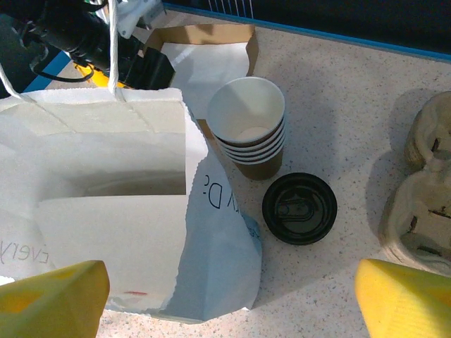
Euclidean the black lid @ x=299, y=202–the bag @ x=113, y=179: 0.236 metres
the black lid @ x=299, y=202 est. width: 0.088 metres
